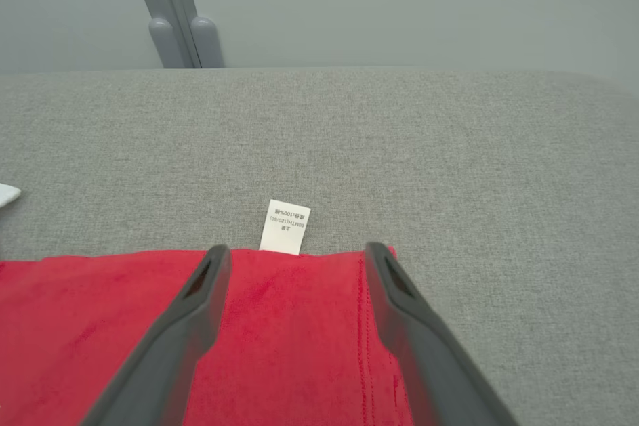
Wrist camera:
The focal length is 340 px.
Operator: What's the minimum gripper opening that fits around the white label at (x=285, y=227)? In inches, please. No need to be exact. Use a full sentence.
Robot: Width-wise, the white label at (x=285, y=227) comes in at 1 inch.
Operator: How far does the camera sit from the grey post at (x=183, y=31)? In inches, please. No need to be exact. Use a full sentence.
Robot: The z-distance from the camera to the grey post at (x=183, y=31) is 21 inches.
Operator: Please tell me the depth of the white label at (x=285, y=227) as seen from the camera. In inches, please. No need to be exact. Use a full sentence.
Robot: The camera depth at the white label at (x=285, y=227) is 8 inches.
